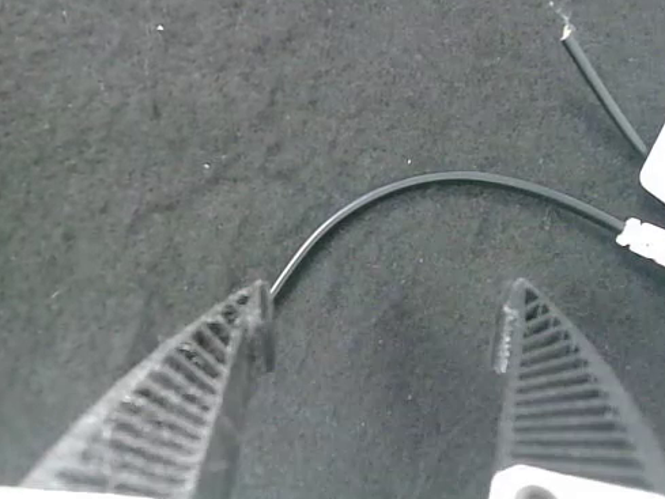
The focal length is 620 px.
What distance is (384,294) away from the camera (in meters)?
0.173

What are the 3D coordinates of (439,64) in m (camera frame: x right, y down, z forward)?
(0.033, -0.056, 0.186)

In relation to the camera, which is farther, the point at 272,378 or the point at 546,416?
the point at 272,378

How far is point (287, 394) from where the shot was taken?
0.547ft

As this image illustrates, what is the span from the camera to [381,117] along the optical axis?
0.182 meters

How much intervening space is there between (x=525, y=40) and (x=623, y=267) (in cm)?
7.4

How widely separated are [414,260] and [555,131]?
0.193ft

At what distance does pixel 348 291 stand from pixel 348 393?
0.090 ft

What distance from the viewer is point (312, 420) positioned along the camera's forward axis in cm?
16.6

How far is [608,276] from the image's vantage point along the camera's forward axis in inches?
6.97

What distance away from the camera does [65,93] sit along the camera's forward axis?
0.585 feet

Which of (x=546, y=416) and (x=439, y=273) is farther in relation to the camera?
(x=439, y=273)

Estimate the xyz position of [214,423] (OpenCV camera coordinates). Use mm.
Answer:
(-18, 26, 94)

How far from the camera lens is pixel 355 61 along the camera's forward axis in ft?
0.606

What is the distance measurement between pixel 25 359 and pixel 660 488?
149 mm

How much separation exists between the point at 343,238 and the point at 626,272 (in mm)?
81

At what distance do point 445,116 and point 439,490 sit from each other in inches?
4.11

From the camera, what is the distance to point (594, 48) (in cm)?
19.0

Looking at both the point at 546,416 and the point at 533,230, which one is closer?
the point at 546,416

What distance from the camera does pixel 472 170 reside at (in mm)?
181

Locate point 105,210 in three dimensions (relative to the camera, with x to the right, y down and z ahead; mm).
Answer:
(-64, -11, 173)
